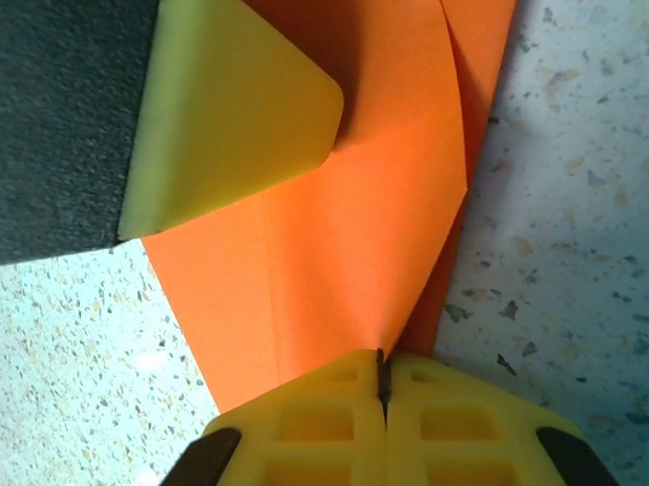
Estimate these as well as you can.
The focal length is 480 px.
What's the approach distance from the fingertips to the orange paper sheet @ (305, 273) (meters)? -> Looks like 0.013 meters.
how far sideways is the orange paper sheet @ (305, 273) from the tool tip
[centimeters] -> Maybe 1.7 centimeters to the left.
